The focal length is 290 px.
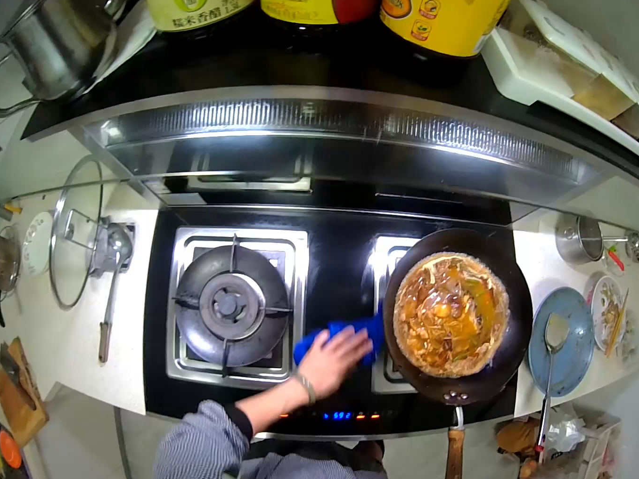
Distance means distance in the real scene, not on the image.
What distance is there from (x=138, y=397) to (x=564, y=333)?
1.087 meters

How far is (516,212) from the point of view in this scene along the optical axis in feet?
2.125

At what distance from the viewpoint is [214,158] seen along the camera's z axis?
67.0cm

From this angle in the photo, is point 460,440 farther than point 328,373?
No

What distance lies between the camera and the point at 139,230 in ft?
2.010

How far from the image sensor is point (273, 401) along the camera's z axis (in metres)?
0.423

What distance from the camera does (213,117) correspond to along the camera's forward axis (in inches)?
14.32

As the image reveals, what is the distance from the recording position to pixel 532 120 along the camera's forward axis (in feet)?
0.658

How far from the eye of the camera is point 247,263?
581mm

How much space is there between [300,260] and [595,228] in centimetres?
82.3

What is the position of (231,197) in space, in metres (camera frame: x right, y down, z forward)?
(-0.209, -0.100, 0.660)

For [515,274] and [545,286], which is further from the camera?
[545,286]

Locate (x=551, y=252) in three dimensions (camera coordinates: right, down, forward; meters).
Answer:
(0.651, 0.021, 0.627)

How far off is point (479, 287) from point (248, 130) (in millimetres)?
513

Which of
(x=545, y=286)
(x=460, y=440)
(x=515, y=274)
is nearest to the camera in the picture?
(x=460, y=440)

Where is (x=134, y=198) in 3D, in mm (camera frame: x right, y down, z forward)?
(-476, -114, 629)

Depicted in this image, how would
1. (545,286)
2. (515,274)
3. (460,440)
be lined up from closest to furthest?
(460,440)
(515,274)
(545,286)

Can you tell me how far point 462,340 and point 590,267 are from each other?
594mm

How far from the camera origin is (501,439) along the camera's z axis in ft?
3.558

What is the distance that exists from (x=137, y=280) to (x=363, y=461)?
750 mm

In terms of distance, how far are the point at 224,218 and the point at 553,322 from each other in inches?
35.09

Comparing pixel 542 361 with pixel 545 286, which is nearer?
pixel 542 361

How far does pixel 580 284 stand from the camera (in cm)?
59.7
